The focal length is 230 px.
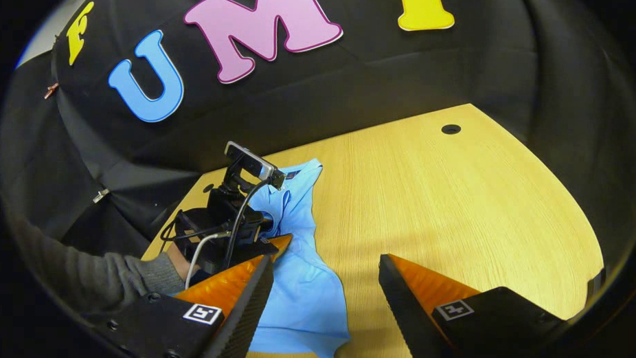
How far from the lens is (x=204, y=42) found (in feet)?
1.407

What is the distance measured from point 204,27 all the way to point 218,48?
8.8cm

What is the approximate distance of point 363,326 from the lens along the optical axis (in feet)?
0.731

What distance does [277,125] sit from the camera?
0.660m

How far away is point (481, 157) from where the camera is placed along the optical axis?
365 mm

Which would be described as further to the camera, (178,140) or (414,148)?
(178,140)

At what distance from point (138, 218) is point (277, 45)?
104.3 cm

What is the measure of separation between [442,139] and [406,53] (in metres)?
0.277

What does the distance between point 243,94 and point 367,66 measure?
0.361 metres

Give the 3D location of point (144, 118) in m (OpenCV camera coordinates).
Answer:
(-0.624, -0.228, 0.579)

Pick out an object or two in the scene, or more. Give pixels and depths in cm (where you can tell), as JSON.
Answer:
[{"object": "grey sleeve", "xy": [87, 277]}, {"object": "shirt", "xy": [307, 294], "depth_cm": 29.2}]

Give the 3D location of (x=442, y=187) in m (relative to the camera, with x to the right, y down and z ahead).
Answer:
(0.229, 0.021, 0.360)

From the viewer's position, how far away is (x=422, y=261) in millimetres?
269

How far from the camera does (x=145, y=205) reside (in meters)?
0.802

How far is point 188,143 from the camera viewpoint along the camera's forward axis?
70.0 cm

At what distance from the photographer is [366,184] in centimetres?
45.6

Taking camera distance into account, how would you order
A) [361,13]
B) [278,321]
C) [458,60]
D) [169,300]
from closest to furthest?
1. [169,300]
2. [278,321]
3. [361,13]
4. [458,60]

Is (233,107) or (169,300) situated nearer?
(169,300)
